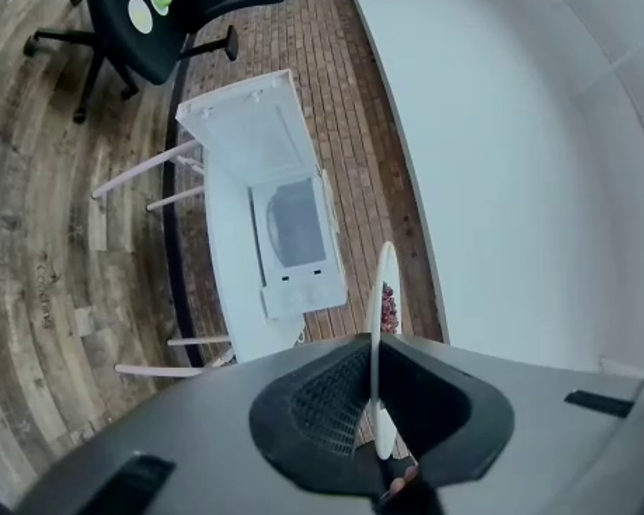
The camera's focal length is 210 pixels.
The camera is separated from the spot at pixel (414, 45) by 86 cm.
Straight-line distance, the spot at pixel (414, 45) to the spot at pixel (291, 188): 129 cm.
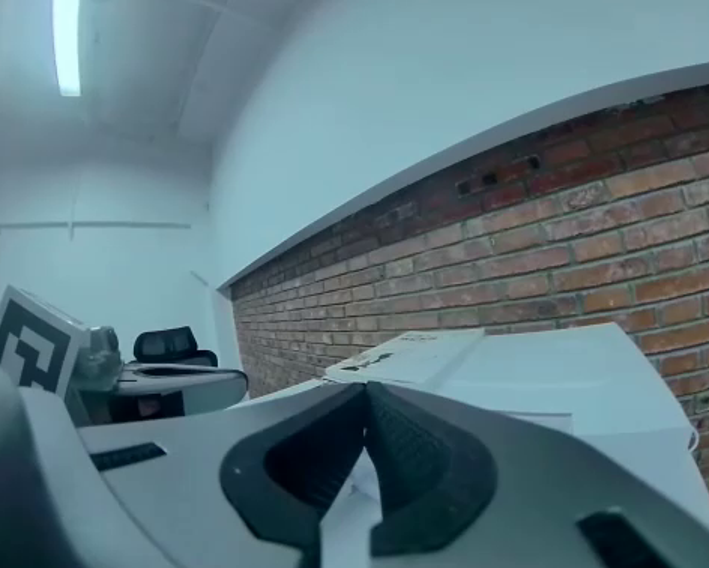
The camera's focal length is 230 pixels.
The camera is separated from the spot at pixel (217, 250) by 207 cm.
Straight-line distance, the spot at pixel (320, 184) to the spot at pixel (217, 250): 179 cm.
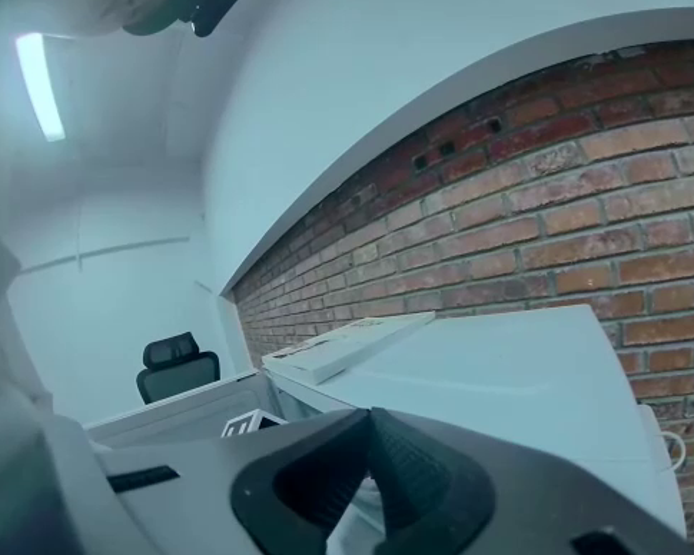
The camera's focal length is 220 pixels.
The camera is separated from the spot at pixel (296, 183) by 69 cm.
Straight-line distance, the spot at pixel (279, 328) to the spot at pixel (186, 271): 171 cm.
